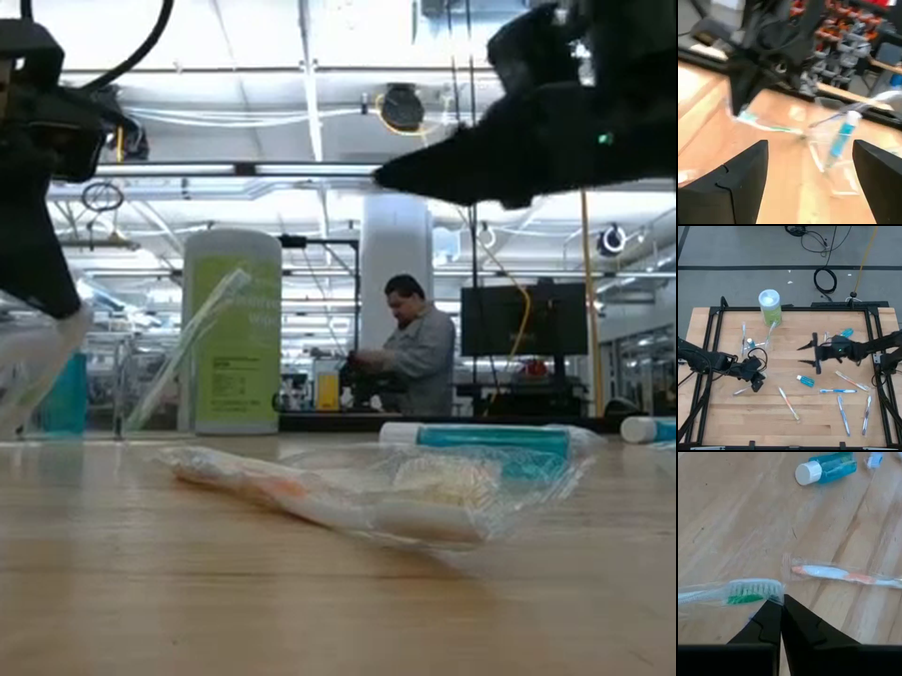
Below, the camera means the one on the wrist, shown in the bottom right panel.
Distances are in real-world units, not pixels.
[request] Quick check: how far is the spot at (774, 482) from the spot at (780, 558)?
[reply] around 8.6cm
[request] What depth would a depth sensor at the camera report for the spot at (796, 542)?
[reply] around 22.1cm
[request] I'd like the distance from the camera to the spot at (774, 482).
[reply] around 22.2cm
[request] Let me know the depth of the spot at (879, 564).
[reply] around 28.6cm
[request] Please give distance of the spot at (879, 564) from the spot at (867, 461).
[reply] around 15.4cm
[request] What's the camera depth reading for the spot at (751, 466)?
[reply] around 21.0cm
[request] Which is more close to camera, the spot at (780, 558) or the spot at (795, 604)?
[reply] the spot at (795, 604)
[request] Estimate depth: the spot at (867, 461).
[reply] around 31.5cm
